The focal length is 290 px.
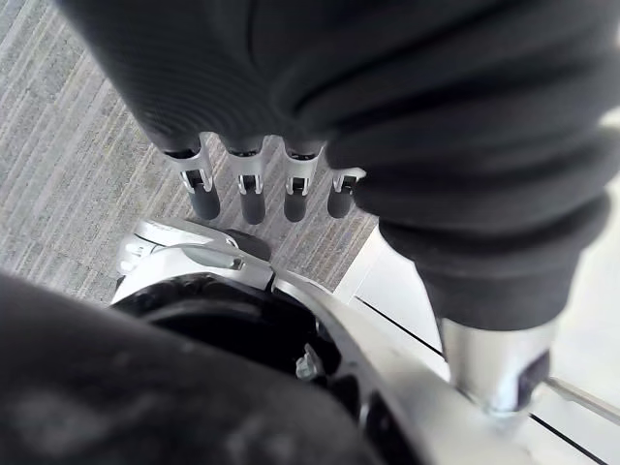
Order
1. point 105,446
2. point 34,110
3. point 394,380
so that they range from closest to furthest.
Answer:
point 105,446, point 394,380, point 34,110

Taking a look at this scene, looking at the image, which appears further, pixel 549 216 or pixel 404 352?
pixel 404 352

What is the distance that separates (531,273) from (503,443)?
0.199 ft

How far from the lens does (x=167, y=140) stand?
0.10 metres

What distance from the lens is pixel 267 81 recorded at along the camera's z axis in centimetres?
6.6

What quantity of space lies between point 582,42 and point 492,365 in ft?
0.24

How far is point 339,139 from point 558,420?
28.7cm

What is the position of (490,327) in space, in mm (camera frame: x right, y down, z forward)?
(43, 22, 73)

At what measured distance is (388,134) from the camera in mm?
62

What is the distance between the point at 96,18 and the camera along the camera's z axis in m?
0.06

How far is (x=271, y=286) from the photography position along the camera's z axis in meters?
0.14

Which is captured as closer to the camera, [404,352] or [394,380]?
[394,380]

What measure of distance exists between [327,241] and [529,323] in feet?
1.90

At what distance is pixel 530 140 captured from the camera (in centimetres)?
5.4

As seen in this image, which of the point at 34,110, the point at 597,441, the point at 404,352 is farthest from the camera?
the point at 34,110

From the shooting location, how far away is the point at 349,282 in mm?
648

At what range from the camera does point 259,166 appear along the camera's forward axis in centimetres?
14.4

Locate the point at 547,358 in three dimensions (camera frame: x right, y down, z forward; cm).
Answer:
(6.7, 3.5, 8.6)

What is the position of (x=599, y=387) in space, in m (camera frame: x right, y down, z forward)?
(0.208, 0.109, 0.214)

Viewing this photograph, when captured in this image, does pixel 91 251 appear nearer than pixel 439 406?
No

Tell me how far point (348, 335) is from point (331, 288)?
577 mm

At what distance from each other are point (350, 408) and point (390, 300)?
46.3 cm

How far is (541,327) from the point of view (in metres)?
0.08
